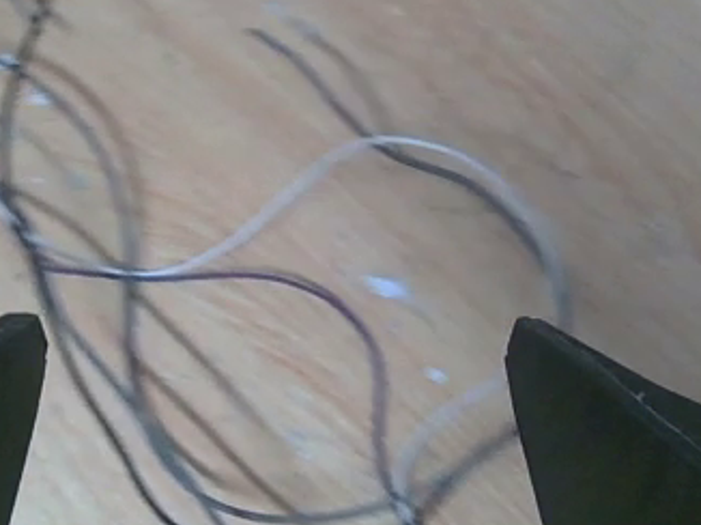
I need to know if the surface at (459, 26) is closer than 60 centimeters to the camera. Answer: yes
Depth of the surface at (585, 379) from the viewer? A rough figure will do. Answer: about 12 centimeters
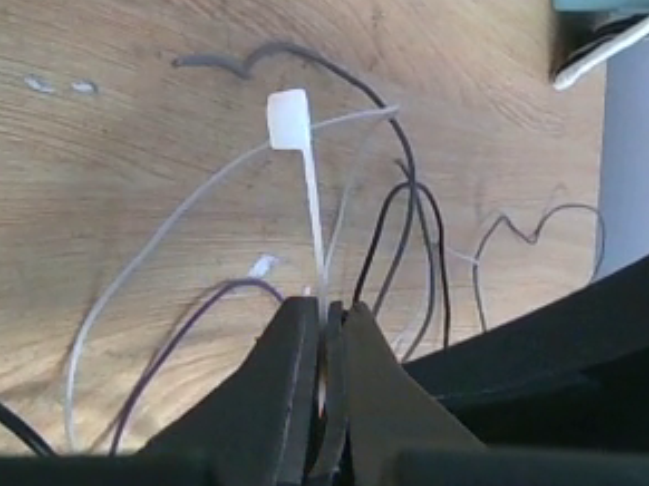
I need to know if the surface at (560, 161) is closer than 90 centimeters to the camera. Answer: yes
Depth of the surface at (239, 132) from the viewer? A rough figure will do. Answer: about 30 centimeters
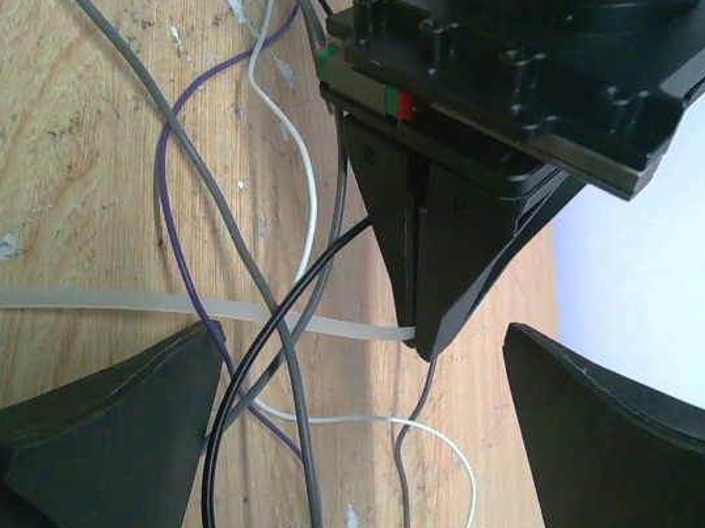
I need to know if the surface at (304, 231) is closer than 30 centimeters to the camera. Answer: yes
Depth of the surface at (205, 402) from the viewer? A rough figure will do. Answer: about 13 centimeters
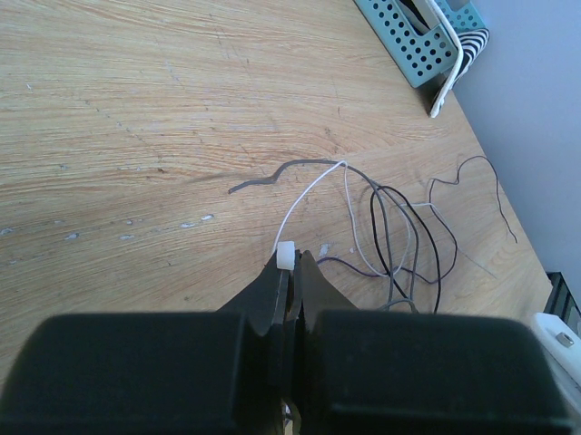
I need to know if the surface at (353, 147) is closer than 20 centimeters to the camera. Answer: no
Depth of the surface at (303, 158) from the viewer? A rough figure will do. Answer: about 32 centimeters
